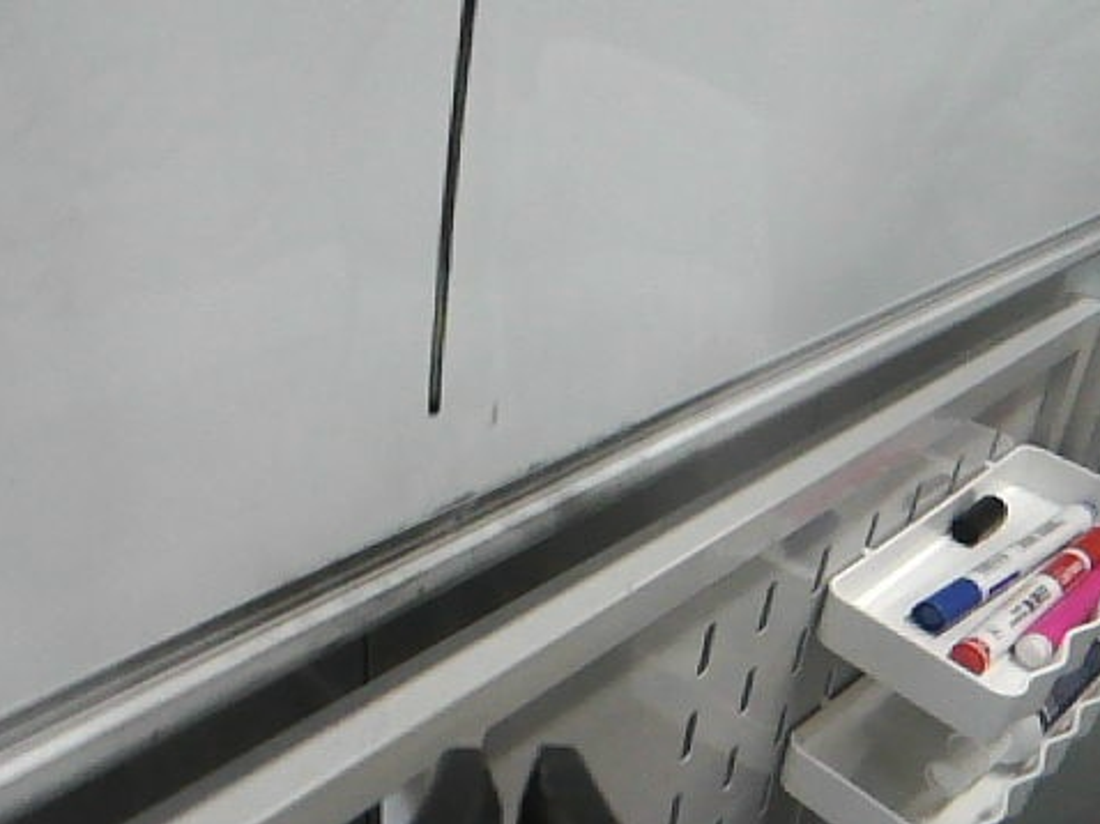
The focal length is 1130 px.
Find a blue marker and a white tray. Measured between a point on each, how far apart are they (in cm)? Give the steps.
Blue marker: at (937, 611), depth ≈ 48.3 cm
White tray: at (866, 627), depth ≈ 46.3 cm
Offset in the image plane ≈ 3.6 cm
Depth offset = 48.3 - 46.3 = 2.0 cm
Straight-line distance = √(offset in the image plane² + depth offset²) = √(3.6² + 2.0²) = 4.1 cm
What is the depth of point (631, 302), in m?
0.28
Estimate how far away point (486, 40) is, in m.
0.21
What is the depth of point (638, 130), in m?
0.26
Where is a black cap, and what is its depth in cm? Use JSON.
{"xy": [983, 516], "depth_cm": 54.7}
